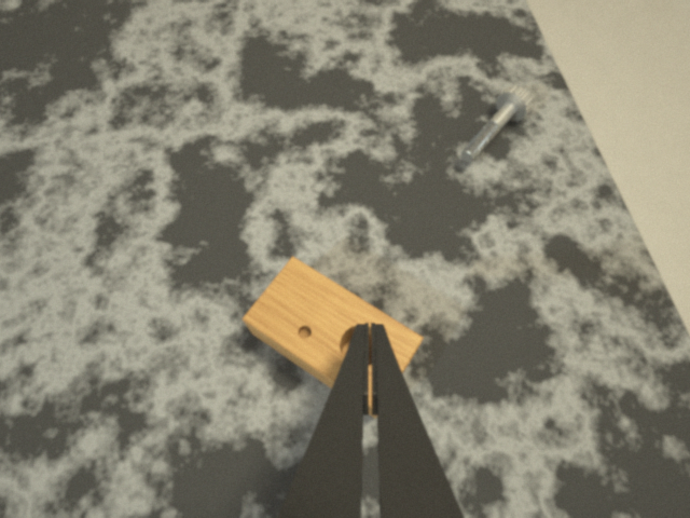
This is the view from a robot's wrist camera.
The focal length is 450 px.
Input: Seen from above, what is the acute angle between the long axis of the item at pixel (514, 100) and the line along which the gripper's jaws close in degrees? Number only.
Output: 51
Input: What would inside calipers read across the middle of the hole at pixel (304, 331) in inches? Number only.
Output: 0.2
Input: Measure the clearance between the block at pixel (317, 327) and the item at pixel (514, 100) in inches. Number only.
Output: 4.0
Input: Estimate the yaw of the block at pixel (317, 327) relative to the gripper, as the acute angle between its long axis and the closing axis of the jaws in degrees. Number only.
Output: 33
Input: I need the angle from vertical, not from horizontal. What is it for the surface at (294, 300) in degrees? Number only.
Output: 90
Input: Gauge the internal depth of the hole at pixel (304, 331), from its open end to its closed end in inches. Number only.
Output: 0.2
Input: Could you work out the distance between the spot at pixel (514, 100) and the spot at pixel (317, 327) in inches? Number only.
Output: 6.7
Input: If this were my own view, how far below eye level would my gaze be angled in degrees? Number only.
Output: 64
